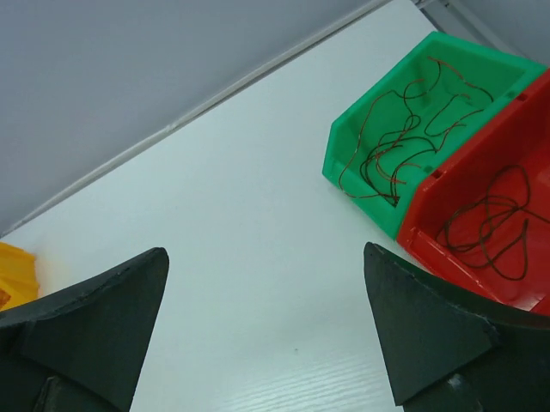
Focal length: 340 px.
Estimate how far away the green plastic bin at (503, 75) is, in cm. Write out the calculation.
Actual size ≈ 18.1 cm
Opposite edges: (351, 194), (483, 47)
Size in the image = √((483 - 351)² + (194 - 47)²) = 198 px
Distance from the camera = focal length × actual size / size in the image = 340 × 18.1 / 198 = 31.1 cm
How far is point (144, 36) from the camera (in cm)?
56.1
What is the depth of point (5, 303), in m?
0.66
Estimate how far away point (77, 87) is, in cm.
61.6
